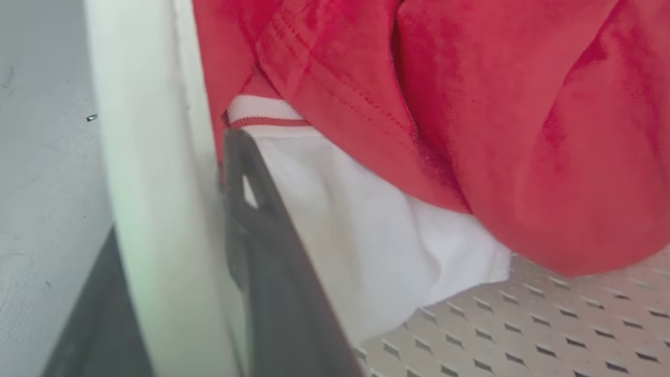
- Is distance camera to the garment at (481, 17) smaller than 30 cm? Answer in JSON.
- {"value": true}
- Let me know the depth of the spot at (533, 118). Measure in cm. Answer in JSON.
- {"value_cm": 17.9}
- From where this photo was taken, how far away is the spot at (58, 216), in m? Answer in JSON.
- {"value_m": 0.190}
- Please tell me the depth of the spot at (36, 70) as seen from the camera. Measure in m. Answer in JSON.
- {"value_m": 0.180}
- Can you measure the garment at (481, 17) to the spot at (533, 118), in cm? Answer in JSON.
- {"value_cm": 3.8}
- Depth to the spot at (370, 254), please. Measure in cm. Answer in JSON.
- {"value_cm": 18.6}
